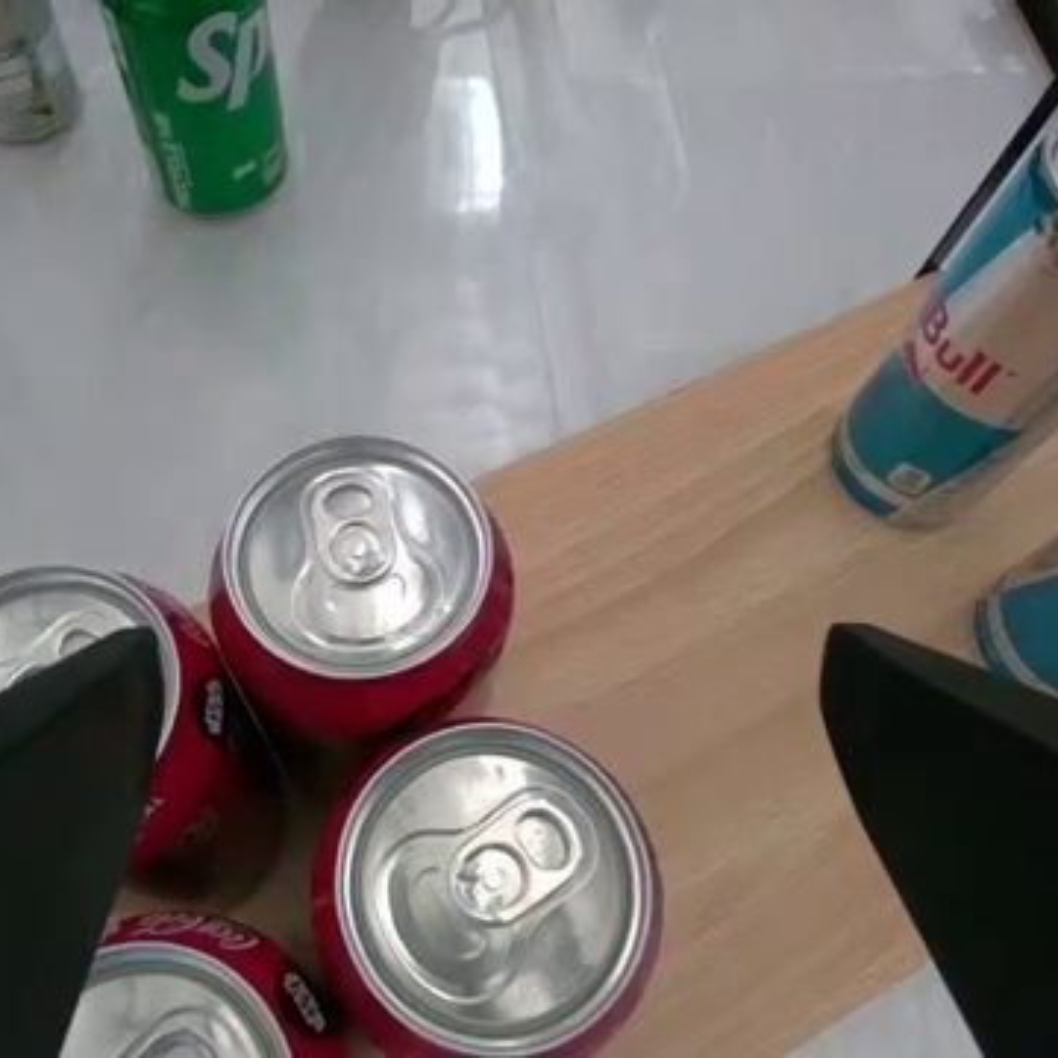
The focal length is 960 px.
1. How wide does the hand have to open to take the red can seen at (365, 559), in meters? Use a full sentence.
Edge to edge, the red can seen at (365, 559) spans 0.061 meters.
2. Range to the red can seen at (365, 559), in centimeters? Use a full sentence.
Relative to the camera, the red can seen at (365, 559) sits at a depth of 19.1 centimeters.
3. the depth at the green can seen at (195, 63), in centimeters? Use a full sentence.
Relative to the camera, the green can seen at (195, 63) sits at a depth of 37.1 centimeters.
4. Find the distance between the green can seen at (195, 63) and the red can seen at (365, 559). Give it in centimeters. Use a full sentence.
A straight line from the green can seen at (195, 63) to the red can seen at (365, 559) would be 27.0 centimeters long.
